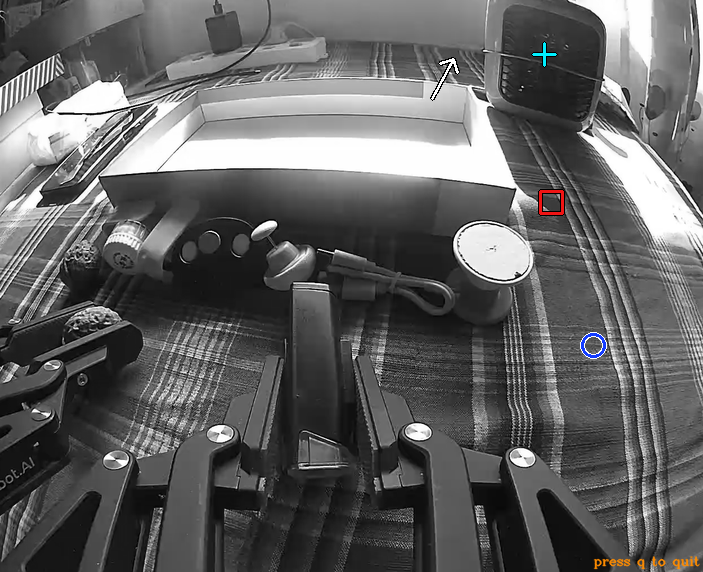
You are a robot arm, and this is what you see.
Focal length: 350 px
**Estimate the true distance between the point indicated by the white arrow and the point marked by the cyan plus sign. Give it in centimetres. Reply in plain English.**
Somewhere around 25 centimeters.

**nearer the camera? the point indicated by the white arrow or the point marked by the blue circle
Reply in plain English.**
The point marked by the blue circle sits closer.

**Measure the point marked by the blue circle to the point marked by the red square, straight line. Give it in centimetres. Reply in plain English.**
Around 10 centimeters, point to point.

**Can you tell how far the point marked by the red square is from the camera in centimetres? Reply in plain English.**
Approximately 20 centimeters.

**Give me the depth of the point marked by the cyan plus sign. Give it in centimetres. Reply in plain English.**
22 centimeters.

